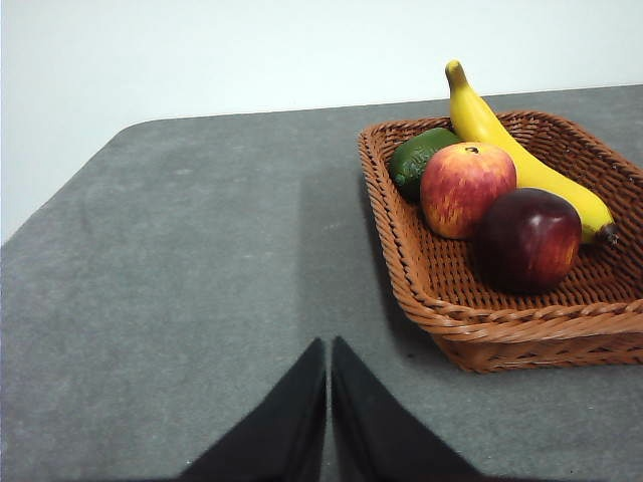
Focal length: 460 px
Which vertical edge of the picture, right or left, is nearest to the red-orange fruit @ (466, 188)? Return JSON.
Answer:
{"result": "right"}
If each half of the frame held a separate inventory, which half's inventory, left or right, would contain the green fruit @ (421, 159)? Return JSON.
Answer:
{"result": "right"}
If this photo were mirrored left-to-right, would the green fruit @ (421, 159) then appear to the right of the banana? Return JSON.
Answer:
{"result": "yes"}
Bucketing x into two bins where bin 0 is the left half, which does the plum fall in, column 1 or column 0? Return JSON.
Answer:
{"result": "column 1"}
